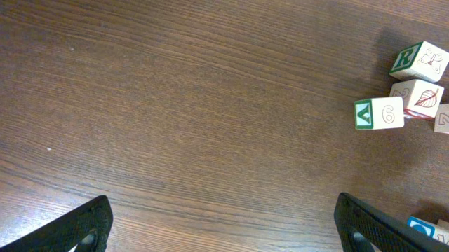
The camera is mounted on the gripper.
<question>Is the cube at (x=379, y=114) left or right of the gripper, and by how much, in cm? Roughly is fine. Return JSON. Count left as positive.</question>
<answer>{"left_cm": -15}</answer>
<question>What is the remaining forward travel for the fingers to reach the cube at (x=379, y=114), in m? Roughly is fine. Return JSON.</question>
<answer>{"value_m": 0.13}</answer>
